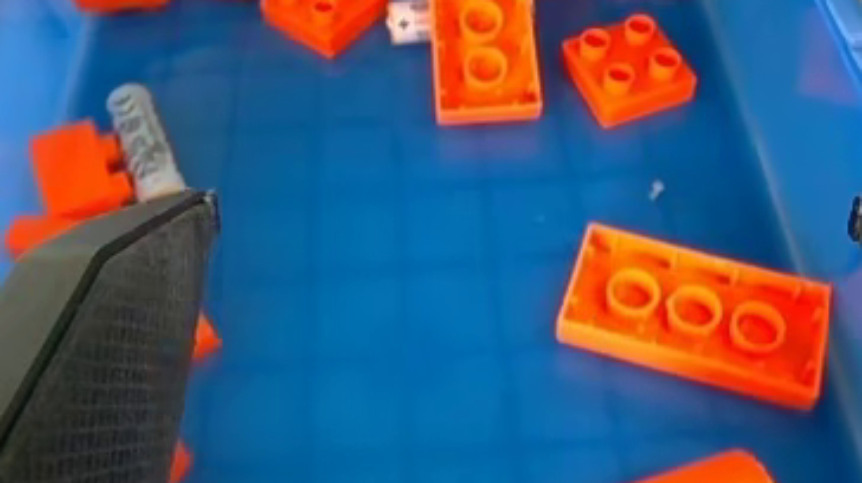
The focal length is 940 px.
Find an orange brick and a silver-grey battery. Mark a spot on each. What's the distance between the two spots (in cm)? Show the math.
Orange brick: at (742, 327), depth ~ 21.8 cm
Silver-grey battery: at (131, 107), depth ~ 26.3 cm
Offset across the image ~ 16.8 cm
Depth offset = 26.3 - 21.8 = 4.5 cm
Straight-line distance = sqrt(offset across the image**2 + depth offset**2) = sqrt(16.8**2 + 4.5**2) = 17.4 cm
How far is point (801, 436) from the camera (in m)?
0.207
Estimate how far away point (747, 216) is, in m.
0.245
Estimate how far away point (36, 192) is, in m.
0.255
